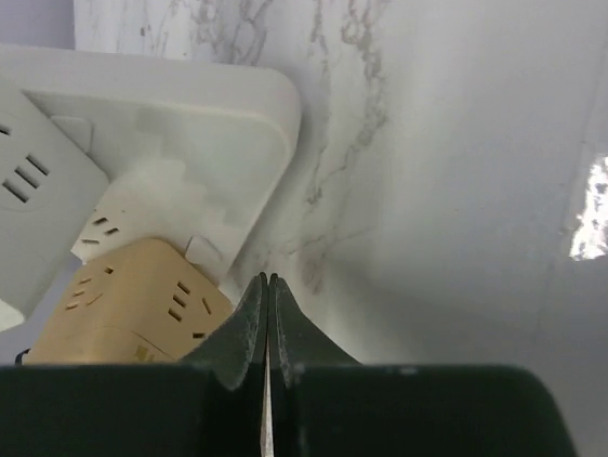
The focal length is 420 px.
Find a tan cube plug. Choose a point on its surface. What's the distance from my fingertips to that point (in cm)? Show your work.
Where the fingertips would meet: pixel (269, 286), depth ~ 14.9 cm
Tan cube plug: pixel (139, 304), depth ~ 15.5 cm
Ahead = object depth - fingertip depth = 15.5 - 14.9 = 0.6 cm
Right of the fingertips ~ -4.8 cm
Down from the fingertips ~ 0.8 cm
Distance = sqrt(ahead**2 + right**2 + down**2) = sqrt(0.6**2 + (-4.8)**2 + 0.8**2) = 4.9 cm
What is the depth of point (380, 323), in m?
0.132
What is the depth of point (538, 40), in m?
0.089
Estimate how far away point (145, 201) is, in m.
0.161
